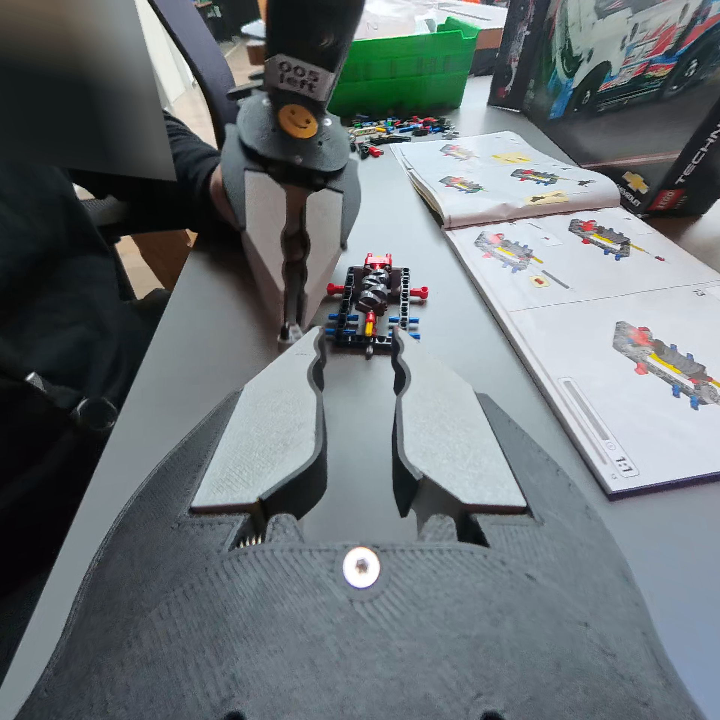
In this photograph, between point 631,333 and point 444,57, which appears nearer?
point 631,333

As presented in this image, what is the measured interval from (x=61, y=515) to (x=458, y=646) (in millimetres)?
360

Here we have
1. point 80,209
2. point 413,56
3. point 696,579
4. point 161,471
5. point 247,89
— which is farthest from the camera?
point 247,89

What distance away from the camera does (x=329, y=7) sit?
0.462ft

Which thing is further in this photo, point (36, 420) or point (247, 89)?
point (247, 89)

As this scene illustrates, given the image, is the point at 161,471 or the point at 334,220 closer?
the point at 161,471

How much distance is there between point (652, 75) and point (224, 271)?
462 millimetres

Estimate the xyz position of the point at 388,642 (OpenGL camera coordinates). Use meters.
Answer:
(0.004, -0.039, -0.042)

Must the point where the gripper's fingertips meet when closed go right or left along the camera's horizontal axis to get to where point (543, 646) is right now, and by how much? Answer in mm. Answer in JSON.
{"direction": "right", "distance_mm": 26}

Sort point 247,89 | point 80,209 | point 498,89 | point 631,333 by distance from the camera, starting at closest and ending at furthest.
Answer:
point 631,333, point 80,209, point 498,89, point 247,89

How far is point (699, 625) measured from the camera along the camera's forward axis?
12.6 cm

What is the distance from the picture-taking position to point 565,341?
0.712 feet

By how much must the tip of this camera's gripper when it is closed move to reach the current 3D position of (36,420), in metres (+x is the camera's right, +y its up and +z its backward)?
(-0.249, -0.061, -0.080)

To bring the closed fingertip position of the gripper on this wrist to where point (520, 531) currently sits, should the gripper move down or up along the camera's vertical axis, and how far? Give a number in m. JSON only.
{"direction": "down", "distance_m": 0.047}

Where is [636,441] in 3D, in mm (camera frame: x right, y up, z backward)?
(156, -46, -170)

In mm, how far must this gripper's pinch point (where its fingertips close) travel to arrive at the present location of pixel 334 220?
96

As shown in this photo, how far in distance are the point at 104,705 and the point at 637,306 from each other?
1.066 feet

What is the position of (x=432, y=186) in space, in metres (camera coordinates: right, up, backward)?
(0.085, 0.201, -0.352)

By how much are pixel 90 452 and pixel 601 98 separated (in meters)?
0.663

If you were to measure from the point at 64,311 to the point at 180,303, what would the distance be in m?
0.101

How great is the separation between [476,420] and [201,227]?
37.3 cm

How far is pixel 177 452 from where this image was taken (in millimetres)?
75

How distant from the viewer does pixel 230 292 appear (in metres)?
0.279

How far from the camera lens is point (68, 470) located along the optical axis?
25.6 centimetres

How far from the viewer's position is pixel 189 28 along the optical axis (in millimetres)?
1028

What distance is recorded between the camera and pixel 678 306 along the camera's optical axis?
0.756ft

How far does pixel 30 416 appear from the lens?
0.229 meters
